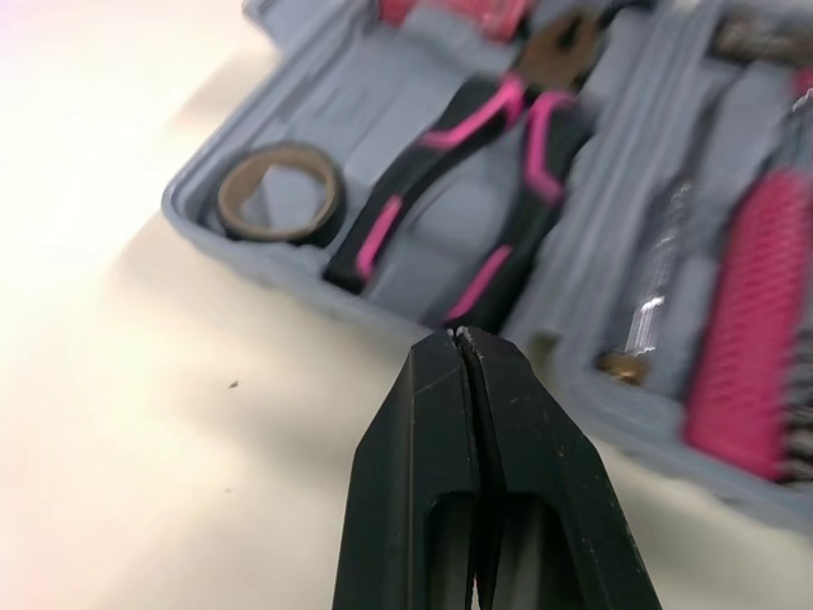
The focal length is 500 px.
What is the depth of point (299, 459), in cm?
13.4
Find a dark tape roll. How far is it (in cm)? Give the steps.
Position in the image: (302, 158)
Edges: (220, 188), (344, 197)
Apparent size = sqrt((344 - 220)^2 + (197 - 188)^2) = 124 px
Actual size ≈ 4.1 cm
Depth = focal length * actual size / apparent size = 500 * 4.1 / 124 = 16.5 cm
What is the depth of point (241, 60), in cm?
20.6
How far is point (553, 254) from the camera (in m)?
0.150
